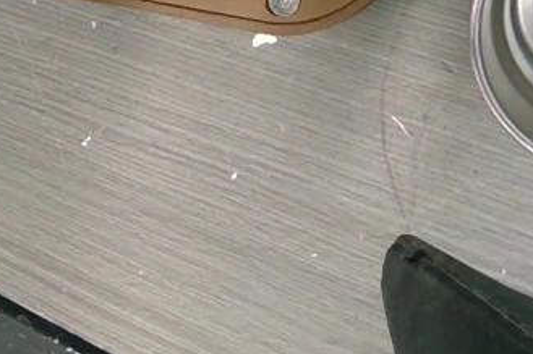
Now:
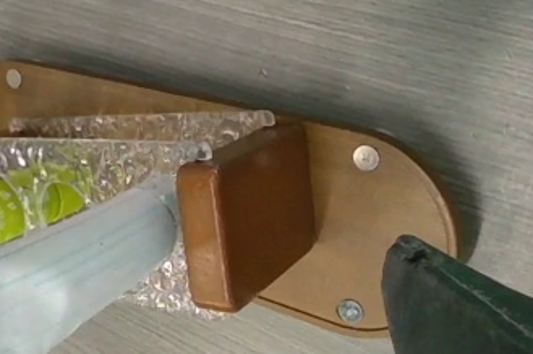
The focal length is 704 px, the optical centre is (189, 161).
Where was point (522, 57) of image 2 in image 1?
out of view
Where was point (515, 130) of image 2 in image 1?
out of view
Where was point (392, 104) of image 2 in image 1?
out of view
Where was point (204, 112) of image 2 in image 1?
out of view
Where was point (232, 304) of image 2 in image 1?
out of view
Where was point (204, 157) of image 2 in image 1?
out of view
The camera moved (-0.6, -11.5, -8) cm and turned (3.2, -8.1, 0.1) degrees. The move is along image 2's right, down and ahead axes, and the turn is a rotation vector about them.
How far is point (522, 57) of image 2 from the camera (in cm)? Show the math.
In image 1: out of view, so can't triangulate
Depth by eye ≈ 28.5 cm
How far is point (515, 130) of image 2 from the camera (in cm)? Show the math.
In image 1: out of view, so can't triangulate
Depth by eye ≈ 29.4 cm
